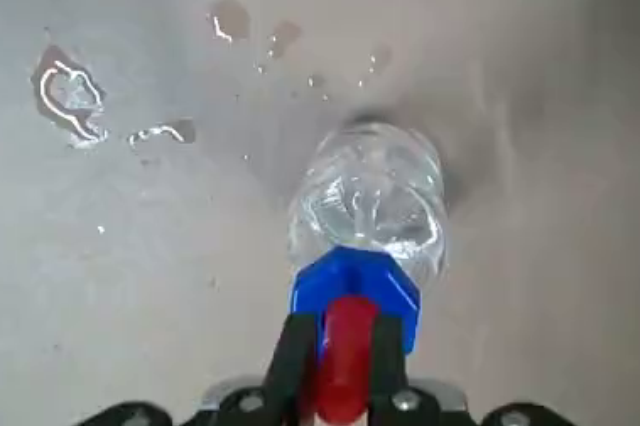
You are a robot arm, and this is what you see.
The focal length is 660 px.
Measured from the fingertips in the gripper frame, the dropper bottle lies 4 mm to the right, 20 mm up and 63 mm forward.
